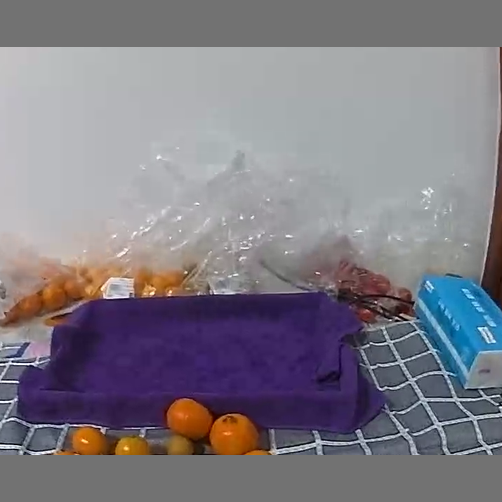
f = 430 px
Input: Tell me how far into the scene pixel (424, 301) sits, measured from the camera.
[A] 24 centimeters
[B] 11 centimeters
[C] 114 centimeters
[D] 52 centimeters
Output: D
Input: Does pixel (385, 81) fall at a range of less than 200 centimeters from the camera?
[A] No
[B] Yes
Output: B
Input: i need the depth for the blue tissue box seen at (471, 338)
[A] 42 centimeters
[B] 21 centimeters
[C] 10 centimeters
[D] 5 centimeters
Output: A
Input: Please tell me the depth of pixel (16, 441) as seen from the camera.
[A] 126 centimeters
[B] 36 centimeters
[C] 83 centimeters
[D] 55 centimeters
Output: B
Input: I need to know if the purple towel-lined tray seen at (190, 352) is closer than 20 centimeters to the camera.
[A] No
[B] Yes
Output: A
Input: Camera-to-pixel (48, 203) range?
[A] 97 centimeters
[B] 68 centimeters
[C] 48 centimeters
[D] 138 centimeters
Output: B
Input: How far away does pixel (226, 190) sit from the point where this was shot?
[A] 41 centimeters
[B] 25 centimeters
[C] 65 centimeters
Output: C
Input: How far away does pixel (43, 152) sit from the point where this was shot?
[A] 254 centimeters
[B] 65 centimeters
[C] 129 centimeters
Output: B
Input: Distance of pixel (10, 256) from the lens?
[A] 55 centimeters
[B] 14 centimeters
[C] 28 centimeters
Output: A
